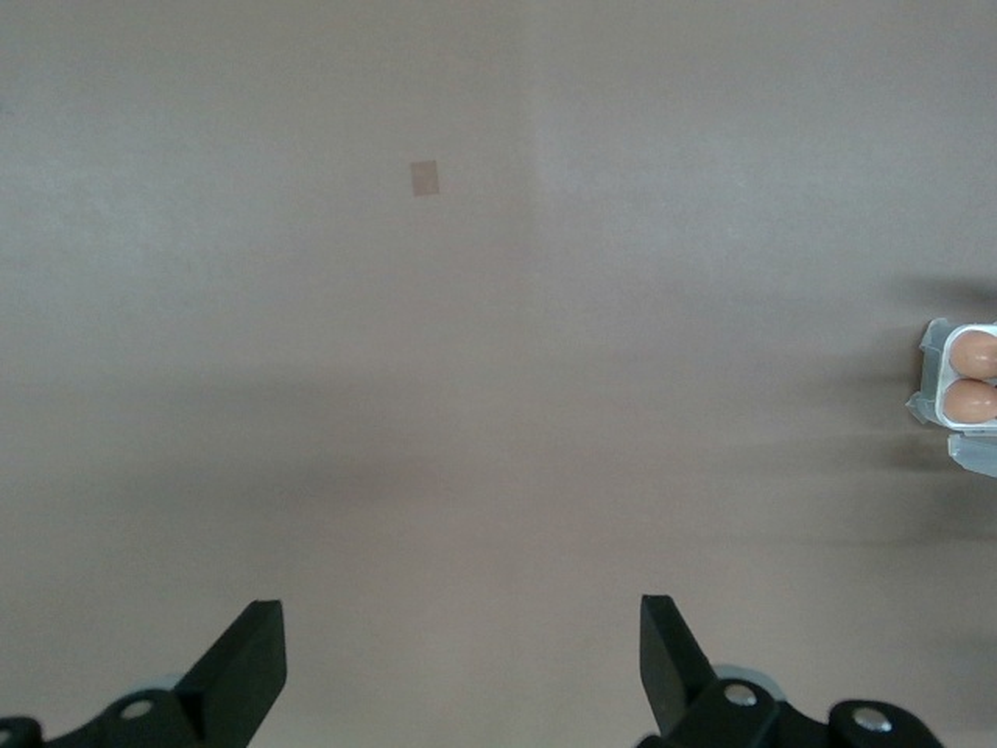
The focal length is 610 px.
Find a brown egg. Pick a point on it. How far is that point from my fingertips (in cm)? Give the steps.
Where the fingertips would meet: at (465, 609), depth ~ 16.4 cm
Brown egg: at (974, 349), depth ~ 53.6 cm
Forward = object depth - fingertip depth = 53.6 - 16.4 = 37.2 cm
Right of the fingertips ~ 43.2 cm
Down from the fingertips ~ -9.0 cm
Total distance = sqrt(forward**2 + right**2 + down**2) = sqrt(37.2**2 + 43.2**2 + (-9.0)**2) = 57.7 cm
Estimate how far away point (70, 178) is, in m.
0.539
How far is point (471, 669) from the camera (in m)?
0.628
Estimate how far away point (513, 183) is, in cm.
54.7
